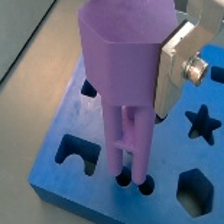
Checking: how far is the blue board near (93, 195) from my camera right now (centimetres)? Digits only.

25.1

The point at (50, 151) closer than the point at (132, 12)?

no

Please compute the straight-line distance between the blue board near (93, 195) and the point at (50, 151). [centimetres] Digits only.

7.0

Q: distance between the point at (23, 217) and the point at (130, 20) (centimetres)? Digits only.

25.4

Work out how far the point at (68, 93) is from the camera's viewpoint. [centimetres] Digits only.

31.4

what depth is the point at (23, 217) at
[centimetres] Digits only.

29.6

